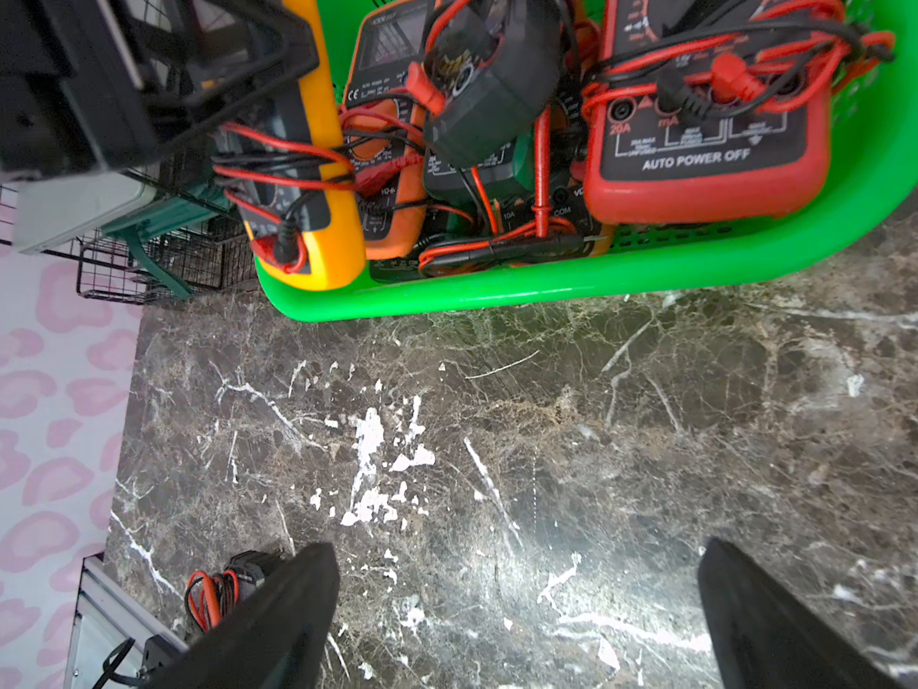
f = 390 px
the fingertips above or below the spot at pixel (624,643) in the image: above
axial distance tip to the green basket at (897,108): 9 centimetres
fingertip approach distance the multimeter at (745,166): 9 centimetres
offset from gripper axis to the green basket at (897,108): 13 centimetres right, 10 centimetres up
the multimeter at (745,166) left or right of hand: right
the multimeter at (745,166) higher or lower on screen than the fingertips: higher
